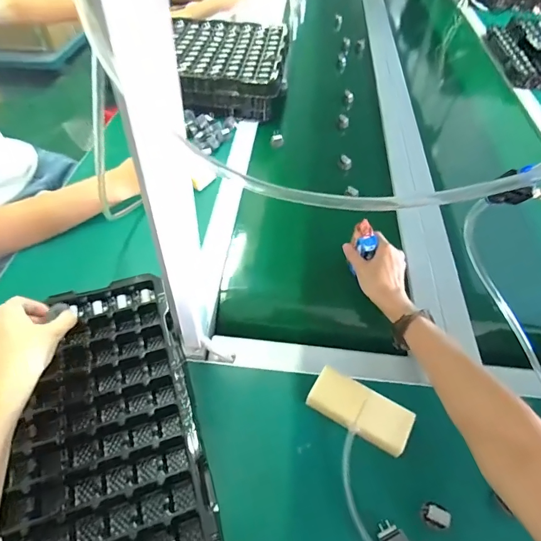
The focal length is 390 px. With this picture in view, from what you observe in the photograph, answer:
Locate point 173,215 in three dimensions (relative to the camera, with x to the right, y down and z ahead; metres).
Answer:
(-0.093, -0.053, 0.375)

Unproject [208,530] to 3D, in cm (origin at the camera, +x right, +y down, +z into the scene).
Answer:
(-6.0, 25.1, 37.7)

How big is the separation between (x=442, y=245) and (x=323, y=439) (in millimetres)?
384

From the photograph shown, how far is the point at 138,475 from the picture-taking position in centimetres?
41.9

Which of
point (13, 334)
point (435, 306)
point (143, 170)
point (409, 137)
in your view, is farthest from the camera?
point (409, 137)

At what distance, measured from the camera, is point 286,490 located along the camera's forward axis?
0.432 meters

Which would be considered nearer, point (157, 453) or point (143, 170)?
point (143, 170)

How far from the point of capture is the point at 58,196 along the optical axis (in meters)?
0.634

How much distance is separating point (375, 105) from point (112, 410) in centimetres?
92.6

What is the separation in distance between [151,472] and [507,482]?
1.123ft

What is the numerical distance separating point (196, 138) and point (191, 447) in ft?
2.041

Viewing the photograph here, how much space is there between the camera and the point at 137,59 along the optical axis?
26.0 cm

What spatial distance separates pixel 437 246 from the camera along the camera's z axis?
2.147 feet

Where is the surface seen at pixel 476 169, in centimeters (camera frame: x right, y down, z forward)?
(69.3, -34.1, 131.4)

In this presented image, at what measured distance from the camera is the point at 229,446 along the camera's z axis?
17.79 inches

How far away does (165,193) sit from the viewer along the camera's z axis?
1.136 ft

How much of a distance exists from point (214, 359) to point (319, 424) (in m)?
0.165

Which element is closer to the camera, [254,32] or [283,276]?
[283,276]

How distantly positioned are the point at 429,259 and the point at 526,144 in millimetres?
625

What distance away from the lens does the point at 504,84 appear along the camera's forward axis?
1143 mm

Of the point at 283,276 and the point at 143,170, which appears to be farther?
the point at 283,276

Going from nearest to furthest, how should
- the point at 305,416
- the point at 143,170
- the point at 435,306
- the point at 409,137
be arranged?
1. the point at 143,170
2. the point at 305,416
3. the point at 435,306
4. the point at 409,137

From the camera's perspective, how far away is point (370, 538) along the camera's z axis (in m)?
0.398
